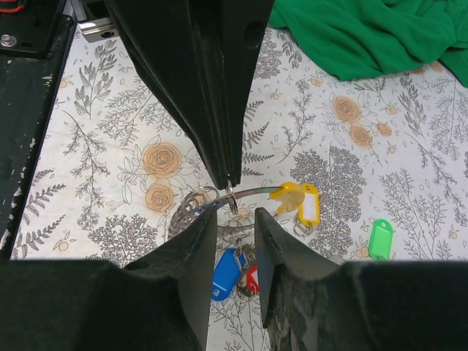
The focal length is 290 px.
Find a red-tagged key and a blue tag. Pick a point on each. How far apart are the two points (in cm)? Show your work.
Red-tagged key: pixel (251, 281), depth ~ 25.6 cm
Blue tag: pixel (227, 274), depth ~ 25.3 cm
Gap in the image plane ~ 2.3 cm
Depth gap = 25.6 - 25.3 = 0.3 cm
Straight-line distance = sqrt(gap in the image plane**2 + depth gap**2) = sqrt(2.3**2 + 0.3**2) = 2.3 cm
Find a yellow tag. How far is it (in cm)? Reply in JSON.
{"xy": [309, 208], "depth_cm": 29.2}
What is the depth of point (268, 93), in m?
0.348
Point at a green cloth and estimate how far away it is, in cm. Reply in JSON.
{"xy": [355, 38], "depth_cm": 37.3}
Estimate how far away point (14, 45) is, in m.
0.298
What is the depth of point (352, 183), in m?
0.320
